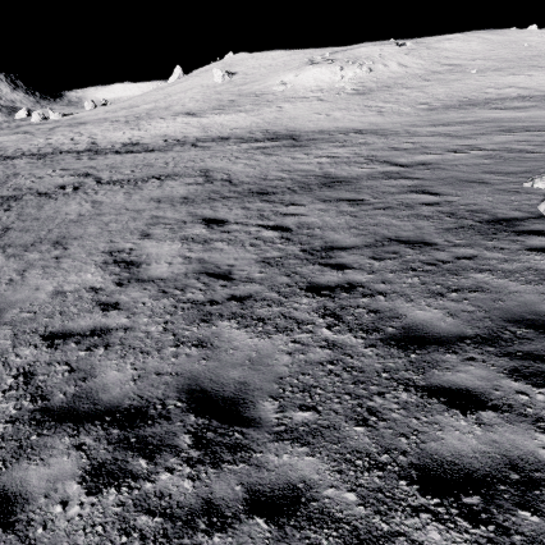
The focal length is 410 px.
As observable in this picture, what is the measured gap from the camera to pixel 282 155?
21.9 metres

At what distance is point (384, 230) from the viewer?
9340 millimetres

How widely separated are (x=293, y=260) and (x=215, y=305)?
86.9 inches

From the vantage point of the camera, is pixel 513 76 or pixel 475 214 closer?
pixel 475 214

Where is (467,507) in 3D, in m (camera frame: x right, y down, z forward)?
(1.35, 1.62, 2.69)

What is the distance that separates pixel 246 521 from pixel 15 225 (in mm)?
14049

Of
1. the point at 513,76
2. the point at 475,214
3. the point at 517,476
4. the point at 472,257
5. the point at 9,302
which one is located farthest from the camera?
the point at 513,76

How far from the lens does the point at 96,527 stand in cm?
309

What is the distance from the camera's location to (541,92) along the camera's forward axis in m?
34.7

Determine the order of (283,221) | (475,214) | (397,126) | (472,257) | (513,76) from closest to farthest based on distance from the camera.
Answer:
1. (472,257)
2. (475,214)
3. (283,221)
4. (397,126)
5. (513,76)

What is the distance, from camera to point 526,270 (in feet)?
20.8

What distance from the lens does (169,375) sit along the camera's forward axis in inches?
198

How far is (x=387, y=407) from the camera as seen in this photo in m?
3.82

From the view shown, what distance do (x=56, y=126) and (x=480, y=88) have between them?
193 ft

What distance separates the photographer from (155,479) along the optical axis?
136 inches

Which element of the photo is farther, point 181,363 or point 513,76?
point 513,76

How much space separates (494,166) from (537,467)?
45.4 feet

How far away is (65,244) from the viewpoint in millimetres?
11279

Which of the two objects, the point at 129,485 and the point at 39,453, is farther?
the point at 39,453

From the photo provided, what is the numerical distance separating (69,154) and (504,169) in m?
31.5

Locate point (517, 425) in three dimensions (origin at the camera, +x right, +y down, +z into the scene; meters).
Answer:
(2.10, 1.31, 3.32)

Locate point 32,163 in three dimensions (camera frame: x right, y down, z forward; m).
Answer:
(-16.76, -7.65, 30.33)

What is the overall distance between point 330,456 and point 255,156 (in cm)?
2066
